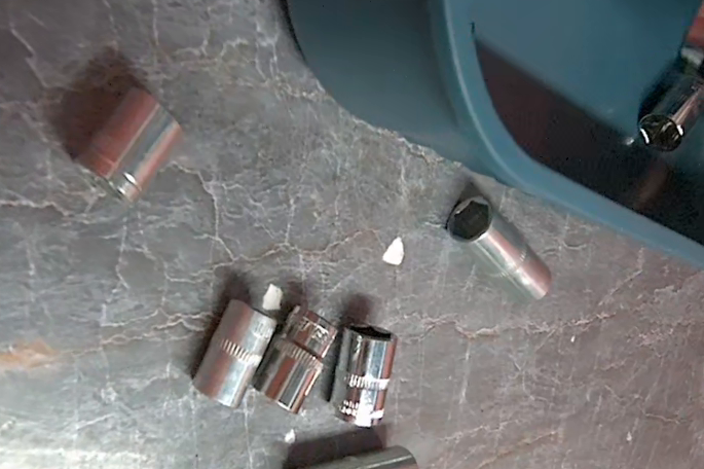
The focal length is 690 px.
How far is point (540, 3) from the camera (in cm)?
23.2
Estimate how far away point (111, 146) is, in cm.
14.5
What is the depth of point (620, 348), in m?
0.331
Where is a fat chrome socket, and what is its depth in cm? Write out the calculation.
Pixel: (365, 364)
Edges: (356, 425), (371, 326)
Span in pixels = sqrt((371 - 356)**2 + (425 - 326)**2) = 100 px
Physical span ~ 2.8 cm
Depth = focal length * physical span / span in pixels = 690 * 2.8 / 100 = 19.3 cm
